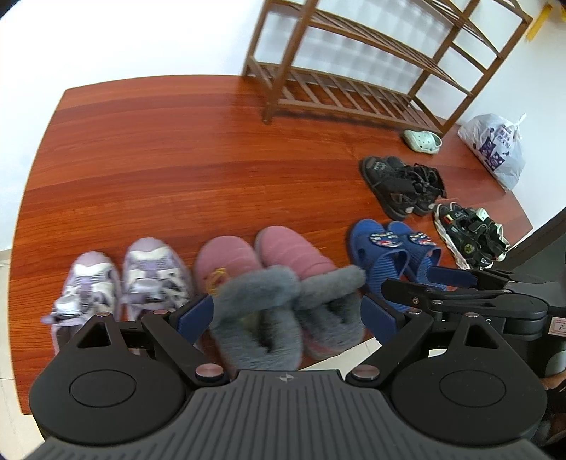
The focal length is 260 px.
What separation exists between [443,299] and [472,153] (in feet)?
4.11

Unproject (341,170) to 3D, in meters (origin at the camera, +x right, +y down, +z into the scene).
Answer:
(0.110, -0.130, 0.540)

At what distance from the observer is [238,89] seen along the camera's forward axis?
0.59 m

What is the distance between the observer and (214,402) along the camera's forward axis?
0.158 feet

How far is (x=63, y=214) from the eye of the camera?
0.961 feet

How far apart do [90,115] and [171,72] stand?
0.812 feet

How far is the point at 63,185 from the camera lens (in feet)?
1.03

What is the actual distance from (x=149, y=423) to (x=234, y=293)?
187mm

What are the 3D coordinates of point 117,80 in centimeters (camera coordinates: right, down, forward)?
(-43.5, -38.7, 48.7)

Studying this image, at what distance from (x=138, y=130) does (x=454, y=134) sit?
1.27 metres

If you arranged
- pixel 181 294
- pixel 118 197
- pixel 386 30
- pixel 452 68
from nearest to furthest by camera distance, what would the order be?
pixel 181 294 → pixel 118 197 → pixel 386 30 → pixel 452 68

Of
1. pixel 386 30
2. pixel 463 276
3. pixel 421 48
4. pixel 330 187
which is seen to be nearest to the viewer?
pixel 463 276

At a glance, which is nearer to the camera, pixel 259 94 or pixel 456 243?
pixel 456 243

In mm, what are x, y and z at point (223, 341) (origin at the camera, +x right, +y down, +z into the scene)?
(-61, 100, 225)

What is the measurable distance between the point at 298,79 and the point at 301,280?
0.58 meters

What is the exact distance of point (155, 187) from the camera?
37.4 cm

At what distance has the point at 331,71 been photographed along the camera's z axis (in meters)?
0.72

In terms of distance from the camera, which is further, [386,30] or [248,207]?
[386,30]

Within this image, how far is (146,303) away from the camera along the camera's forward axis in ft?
0.69

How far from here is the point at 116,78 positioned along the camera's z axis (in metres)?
0.48

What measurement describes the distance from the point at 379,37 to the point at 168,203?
2.303 feet

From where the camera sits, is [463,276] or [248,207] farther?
[248,207]

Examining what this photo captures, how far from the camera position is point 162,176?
38.9 centimetres
